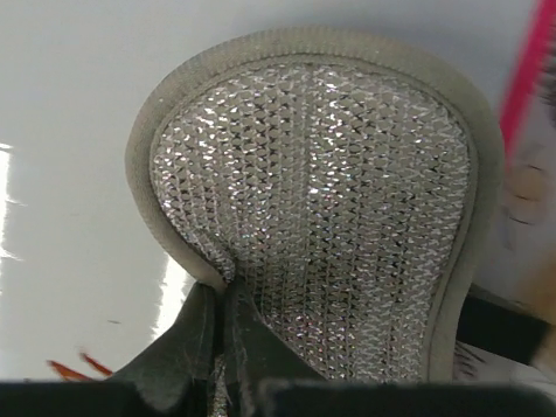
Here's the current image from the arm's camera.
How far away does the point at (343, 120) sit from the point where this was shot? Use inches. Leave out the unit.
4.5

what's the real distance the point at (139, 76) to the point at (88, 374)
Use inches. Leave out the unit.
3.9

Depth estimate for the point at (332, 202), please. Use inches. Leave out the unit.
4.8

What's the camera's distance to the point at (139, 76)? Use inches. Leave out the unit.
5.5

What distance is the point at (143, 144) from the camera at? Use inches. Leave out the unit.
4.9

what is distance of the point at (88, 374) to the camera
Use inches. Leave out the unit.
6.3

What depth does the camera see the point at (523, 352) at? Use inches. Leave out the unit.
5.6

